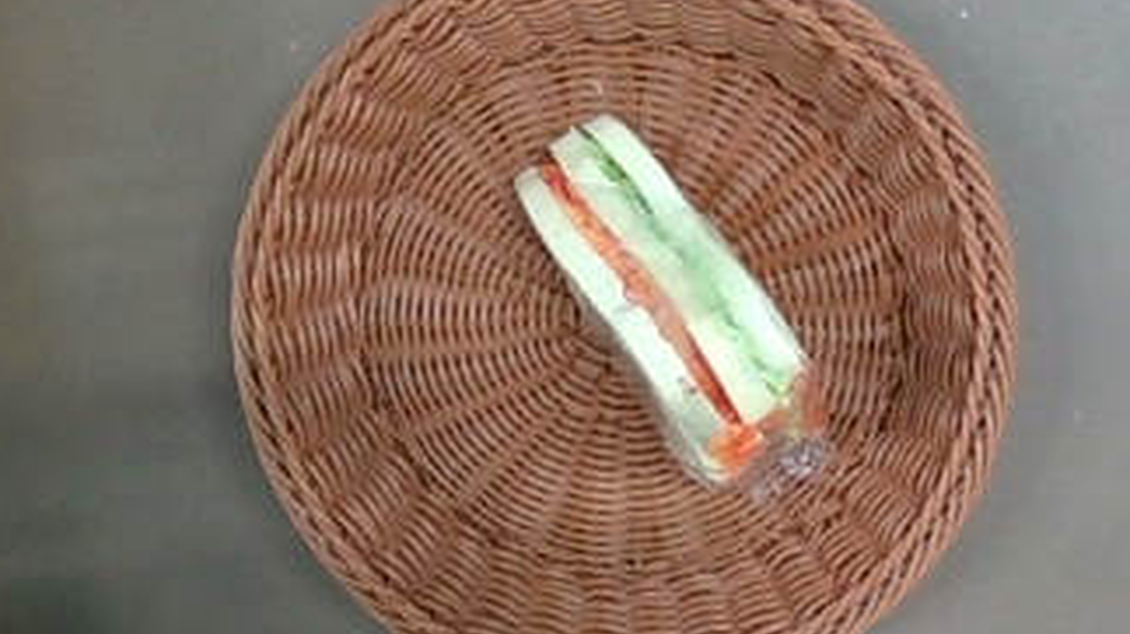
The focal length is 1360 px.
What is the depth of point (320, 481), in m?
0.529
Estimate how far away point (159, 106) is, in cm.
54.9
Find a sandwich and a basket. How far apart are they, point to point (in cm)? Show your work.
Sandwich: pixel (725, 373), depth ≈ 46.8 cm
Basket: pixel (460, 450), depth ≈ 55.7 cm
Difference across the image ≈ 11.1 cm
Depth difference = 55.7 − 46.8 = 8.9 cm
Total distance = √(difference across the image² + depth difference²) = √(11.1² + 8.9²) = 14.2 cm
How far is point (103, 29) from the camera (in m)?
0.544
